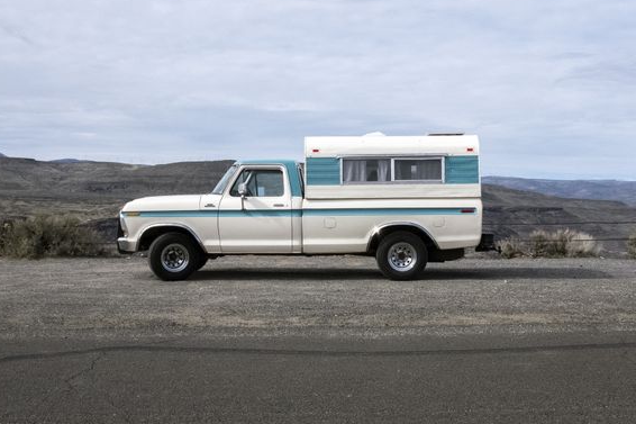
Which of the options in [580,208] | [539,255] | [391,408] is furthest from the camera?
[580,208]

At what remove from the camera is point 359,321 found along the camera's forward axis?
950 cm

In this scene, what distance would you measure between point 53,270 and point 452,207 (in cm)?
784

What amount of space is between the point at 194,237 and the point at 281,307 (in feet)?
13.0

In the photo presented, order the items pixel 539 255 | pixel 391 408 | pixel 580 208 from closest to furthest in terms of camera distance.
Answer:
1. pixel 391 408
2. pixel 539 255
3. pixel 580 208

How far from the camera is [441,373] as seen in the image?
696 centimetres

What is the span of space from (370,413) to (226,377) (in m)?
1.47

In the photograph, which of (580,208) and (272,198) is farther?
(580,208)

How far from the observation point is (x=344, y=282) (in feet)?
43.8

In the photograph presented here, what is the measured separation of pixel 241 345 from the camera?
26.4 feet

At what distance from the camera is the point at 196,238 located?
13813mm

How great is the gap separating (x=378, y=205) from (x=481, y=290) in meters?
2.54

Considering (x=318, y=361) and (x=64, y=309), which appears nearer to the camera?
(x=318, y=361)

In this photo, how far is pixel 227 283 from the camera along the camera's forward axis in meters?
13.2

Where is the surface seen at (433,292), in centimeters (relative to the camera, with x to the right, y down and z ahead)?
(166, 117, 1189)

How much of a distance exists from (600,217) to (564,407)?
2446 inches

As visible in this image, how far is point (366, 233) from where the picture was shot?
1376 centimetres

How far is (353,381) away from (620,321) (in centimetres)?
405

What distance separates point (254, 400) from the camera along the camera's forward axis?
6239 millimetres

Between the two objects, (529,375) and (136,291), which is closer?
(529,375)

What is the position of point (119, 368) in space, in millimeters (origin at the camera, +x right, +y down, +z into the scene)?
(-1732, 1363, 7202)

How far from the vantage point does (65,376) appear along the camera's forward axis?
695 cm

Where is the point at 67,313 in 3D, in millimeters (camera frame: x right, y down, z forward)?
(-3000, 1213, 9878)
